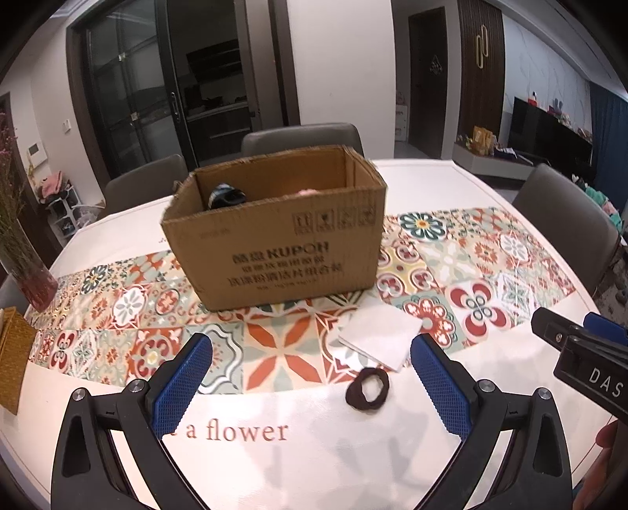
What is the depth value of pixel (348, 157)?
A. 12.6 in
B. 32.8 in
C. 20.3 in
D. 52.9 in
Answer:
A
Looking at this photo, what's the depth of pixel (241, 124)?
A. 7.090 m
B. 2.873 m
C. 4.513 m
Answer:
B
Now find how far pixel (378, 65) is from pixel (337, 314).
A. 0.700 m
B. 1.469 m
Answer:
B
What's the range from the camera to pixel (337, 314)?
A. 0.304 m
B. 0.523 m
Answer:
A
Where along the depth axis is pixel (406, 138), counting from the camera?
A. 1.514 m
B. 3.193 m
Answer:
B
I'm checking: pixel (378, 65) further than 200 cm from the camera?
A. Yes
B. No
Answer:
B
